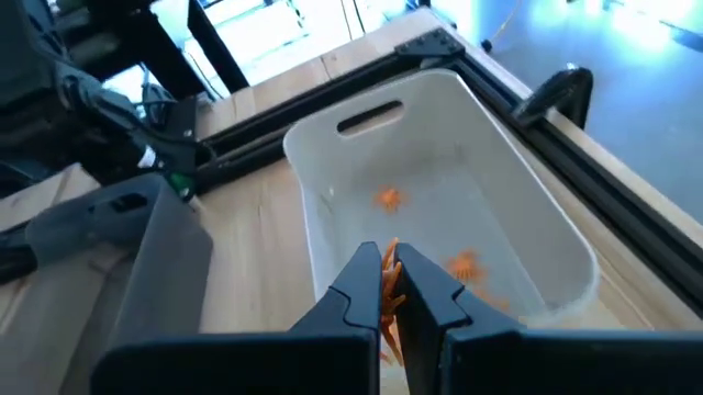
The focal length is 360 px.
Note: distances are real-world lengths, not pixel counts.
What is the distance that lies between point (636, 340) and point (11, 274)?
0.55 meters

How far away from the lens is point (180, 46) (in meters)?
0.71

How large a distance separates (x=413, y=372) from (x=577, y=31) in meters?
2.15

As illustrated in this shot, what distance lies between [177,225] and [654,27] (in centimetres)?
213.1

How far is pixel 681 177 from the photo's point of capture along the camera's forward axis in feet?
3.75

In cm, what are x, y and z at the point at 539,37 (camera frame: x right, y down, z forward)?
(91.6, -80.8, 178.9)

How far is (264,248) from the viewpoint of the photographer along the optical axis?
0.32m

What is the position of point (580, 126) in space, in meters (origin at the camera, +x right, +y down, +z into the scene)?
(0.196, -0.063, 0.313)

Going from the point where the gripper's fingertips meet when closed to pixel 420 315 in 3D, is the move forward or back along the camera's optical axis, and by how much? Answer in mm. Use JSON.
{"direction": "back", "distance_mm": 38}

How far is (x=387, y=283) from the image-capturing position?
0.285ft

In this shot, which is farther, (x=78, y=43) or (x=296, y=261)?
(x=78, y=43)

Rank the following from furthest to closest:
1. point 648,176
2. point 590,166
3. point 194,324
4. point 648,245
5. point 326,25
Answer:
point 326,25
point 648,176
point 194,324
point 590,166
point 648,245

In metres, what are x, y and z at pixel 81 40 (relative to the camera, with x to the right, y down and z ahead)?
(-0.512, -0.292, 0.653)

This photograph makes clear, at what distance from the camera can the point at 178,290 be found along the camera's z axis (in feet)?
0.88

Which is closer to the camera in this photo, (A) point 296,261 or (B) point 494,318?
(B) point 494,318

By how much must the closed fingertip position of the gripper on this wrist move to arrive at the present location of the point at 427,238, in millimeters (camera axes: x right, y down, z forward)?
(42, 13, 164)

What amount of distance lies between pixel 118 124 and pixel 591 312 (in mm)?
394

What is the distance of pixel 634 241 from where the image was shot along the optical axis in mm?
225

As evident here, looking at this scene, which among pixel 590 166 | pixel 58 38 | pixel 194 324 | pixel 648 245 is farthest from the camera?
pixel 58 38

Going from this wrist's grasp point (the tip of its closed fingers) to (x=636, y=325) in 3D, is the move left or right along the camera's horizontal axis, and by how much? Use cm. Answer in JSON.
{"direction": "right", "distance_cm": 14.8}

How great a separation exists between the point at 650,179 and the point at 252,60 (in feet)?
7.71

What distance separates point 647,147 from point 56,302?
160.2cm

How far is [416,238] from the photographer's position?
0.28 metres

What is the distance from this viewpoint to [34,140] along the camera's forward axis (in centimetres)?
28.6

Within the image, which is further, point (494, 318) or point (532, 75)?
point (532, 75)

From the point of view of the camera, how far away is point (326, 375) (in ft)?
0.11

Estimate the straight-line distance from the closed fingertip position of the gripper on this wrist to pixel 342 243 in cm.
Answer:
18.6
